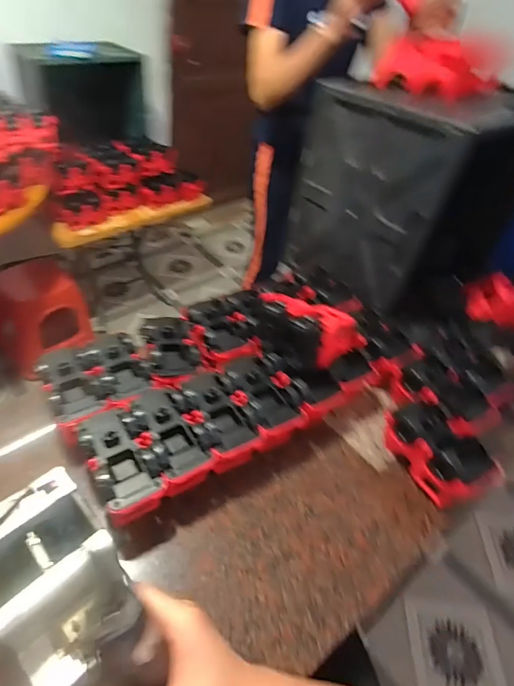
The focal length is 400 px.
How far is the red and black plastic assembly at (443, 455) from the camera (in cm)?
62.1
